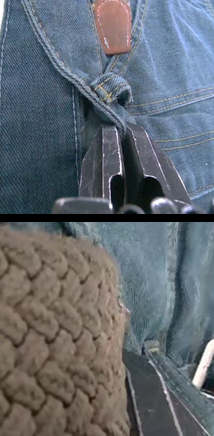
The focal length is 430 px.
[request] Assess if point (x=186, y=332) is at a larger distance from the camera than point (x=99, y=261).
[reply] yes
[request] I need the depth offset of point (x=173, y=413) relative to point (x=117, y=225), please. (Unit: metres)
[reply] -0.066
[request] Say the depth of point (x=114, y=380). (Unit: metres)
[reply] 0.066
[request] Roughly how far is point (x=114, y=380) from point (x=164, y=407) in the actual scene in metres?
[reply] 0.010
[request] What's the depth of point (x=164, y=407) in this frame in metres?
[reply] 0.071
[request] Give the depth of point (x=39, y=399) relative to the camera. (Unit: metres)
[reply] 0.056
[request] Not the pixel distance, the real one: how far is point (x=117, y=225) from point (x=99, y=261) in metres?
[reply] 0.068
